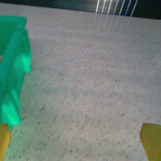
By how much, and which way, is the green bin at pixel (x=8, y=83) off to the side of the gripper? No need to be exact. Write numbers in words.

Six centimetres to the left

Along the approach axis, how far is the green bin at pixel (x=8, y=83) ahead of the jaws? No need to be exact. Write numbers in words.

Four centimetres

